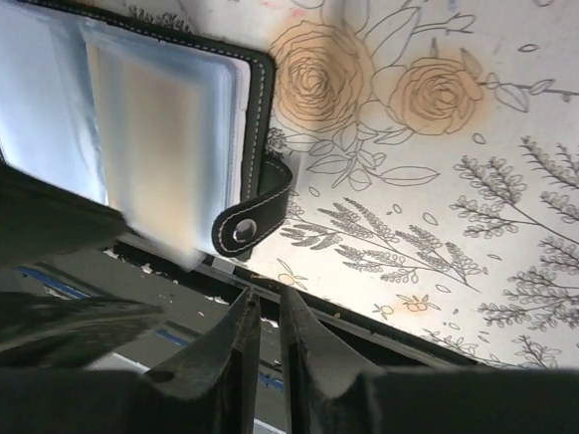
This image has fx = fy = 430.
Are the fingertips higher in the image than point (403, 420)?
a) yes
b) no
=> a
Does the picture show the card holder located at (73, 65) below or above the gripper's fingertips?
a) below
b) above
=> b
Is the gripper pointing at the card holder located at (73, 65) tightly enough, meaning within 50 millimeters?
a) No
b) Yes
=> a
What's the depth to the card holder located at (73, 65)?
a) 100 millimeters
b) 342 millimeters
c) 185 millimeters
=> c
